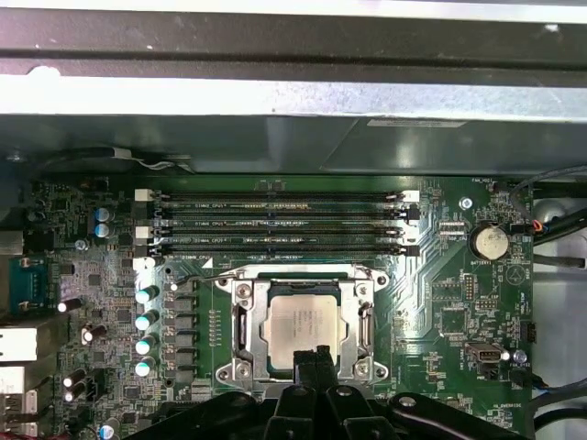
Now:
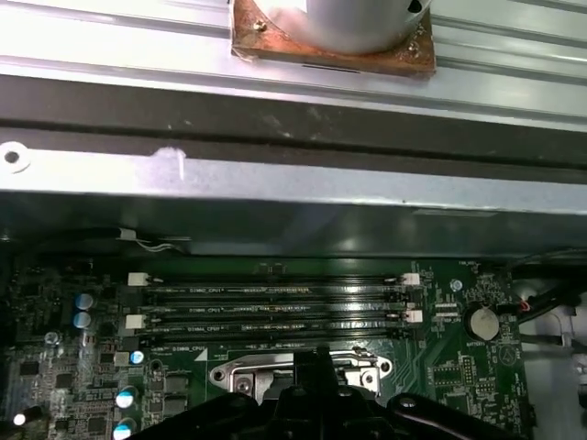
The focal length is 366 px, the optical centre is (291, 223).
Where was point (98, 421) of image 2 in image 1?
[124, 312]
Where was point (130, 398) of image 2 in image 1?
[147, 296]
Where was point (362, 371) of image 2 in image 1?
[357, 283]
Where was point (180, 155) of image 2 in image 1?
[56, 76]
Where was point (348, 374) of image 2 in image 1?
[342, 285]
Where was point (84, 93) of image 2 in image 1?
moved
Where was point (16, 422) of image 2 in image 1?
[59, 309]
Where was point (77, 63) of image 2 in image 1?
out of view
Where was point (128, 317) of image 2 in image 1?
[137, 228]
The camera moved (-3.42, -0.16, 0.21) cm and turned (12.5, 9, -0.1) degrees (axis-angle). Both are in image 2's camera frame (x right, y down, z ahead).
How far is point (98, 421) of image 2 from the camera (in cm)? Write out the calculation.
In image 1: (124, 312)
Lens distortion: small
With the camera's turn undone = (124, 312) rotated by (-12.5, -9, 0.1) degrees = (29, 416)
Disparity in x = 29 - 98 = -69 px
Pixels from centre = 29 - 291 = -262 px
Depth = (focal length × move right - pixels from centre × move ahead) / disparity = (366 × (-3.42) - (-262) × 0.21) / (-69) = (-1251.72 - (-55.02)) / (-69) = -1196.7 / (-69) = 17.3 cm
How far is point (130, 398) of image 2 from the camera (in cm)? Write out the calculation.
In image 1: (147, 296)
Lens distortion: small
With the camera's turn undone = (147, 296) rotated by (-12.5, -9, 0.1) degrees = (61, 394)
Disparity in x = 61 - 130 = -69 px
Pixels from centre = 61 - 291 = -230 px
Depth = (focal length × move right - pixels from centre × move ahead) / disparity = (366 × (-3.42) - (-230) × 0.21) / (-69) = (-1251.72 - (-48.3)) / (-69) = -1203.42 / (-69) = 17.4 cm
